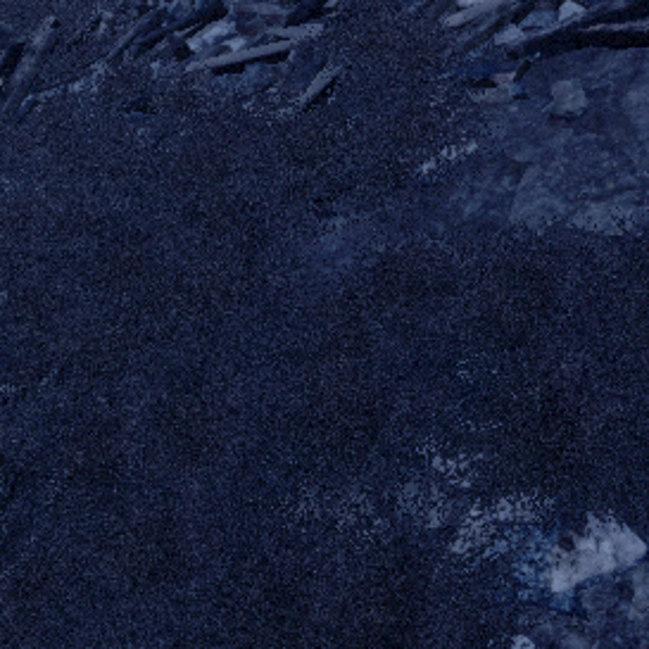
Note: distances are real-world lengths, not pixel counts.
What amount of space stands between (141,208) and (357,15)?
9.94ft

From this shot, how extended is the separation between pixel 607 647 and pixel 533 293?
1836mm

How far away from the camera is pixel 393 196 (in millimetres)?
5427

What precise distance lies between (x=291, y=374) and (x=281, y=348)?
62 centimetres

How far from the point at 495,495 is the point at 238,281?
2295 millimetres

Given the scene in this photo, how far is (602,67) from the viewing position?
567cm

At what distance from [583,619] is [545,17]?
481cm

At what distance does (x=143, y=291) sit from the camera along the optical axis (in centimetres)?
545

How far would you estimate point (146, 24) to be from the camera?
911 cm

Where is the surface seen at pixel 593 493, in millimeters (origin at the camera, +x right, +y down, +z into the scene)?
(1202, 738, 3642)

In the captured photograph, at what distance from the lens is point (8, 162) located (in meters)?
7.92

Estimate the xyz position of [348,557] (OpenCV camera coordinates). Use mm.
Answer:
(91, 1026, 3574)

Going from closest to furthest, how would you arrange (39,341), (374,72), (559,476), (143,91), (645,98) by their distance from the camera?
(559,476) → (645,98) → (39,341) → (374,72) → (143,91)

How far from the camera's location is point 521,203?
508 centimetres

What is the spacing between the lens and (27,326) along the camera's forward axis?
5.62 metres

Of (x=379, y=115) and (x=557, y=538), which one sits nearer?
(x=557, y=538)

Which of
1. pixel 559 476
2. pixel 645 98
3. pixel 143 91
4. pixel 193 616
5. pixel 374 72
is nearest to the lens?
pixel 559 476

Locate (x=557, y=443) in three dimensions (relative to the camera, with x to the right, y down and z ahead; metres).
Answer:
(1.07, 0.53, 3.70)

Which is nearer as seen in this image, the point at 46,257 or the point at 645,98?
the point at 645,98

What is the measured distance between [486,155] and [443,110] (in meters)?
0.51

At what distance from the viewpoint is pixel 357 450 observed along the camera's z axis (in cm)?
426

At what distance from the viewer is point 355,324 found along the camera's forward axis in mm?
4545
